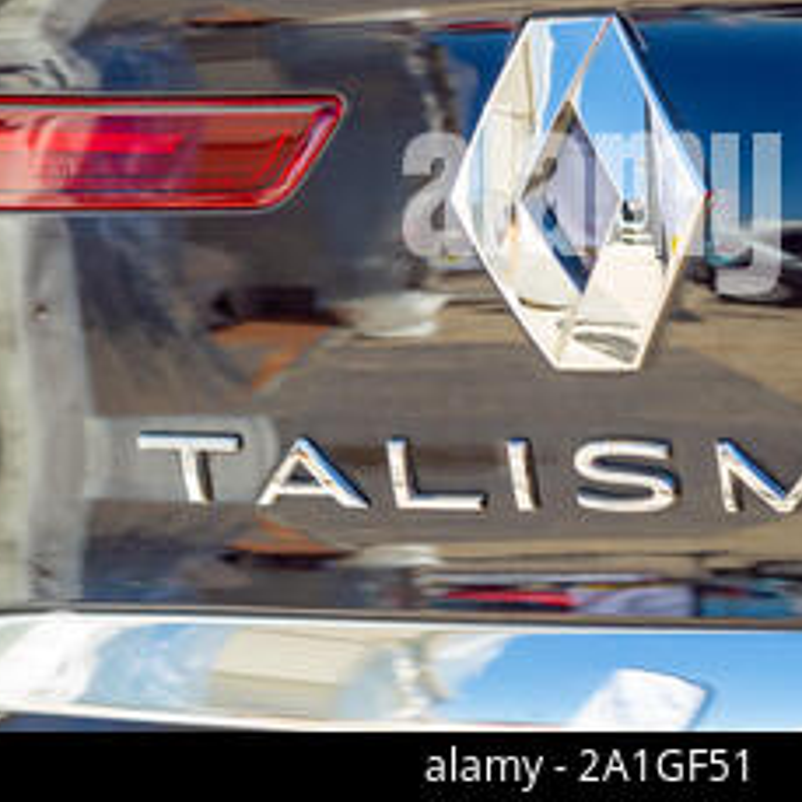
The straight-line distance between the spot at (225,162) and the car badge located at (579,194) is 14.1 cm.
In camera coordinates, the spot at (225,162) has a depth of 93.7 cm.
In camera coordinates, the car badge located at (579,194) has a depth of 90.4 cm.
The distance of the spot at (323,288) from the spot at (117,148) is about 9.8 cm.
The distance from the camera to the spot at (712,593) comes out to 94.3 cm.
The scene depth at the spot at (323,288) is 93.8 cm.
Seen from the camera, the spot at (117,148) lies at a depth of 94.2 cm.
